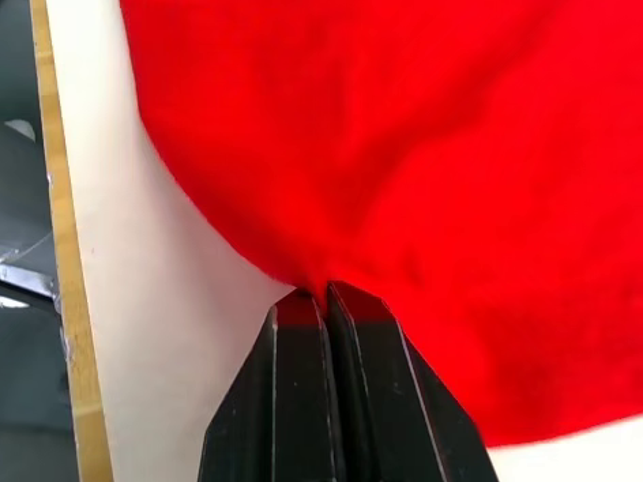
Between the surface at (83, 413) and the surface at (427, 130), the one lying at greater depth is the surface at (427, 130).
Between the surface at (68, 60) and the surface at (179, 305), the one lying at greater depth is the surface at (68, 60).
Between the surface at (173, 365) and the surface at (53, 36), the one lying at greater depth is the surface at (53, 36).
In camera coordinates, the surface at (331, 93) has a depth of 0.17 m.
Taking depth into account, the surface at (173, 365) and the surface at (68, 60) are 0.11 m apart.
